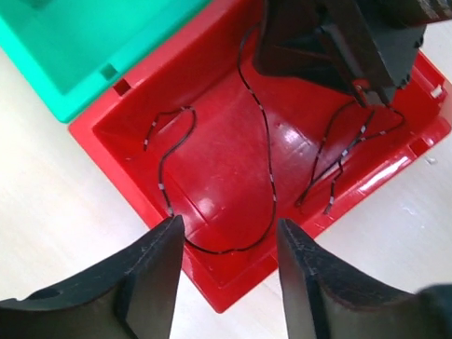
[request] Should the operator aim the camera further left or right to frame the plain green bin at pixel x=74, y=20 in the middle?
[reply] Left.
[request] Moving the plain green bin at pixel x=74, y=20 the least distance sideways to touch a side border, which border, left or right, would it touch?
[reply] Left.
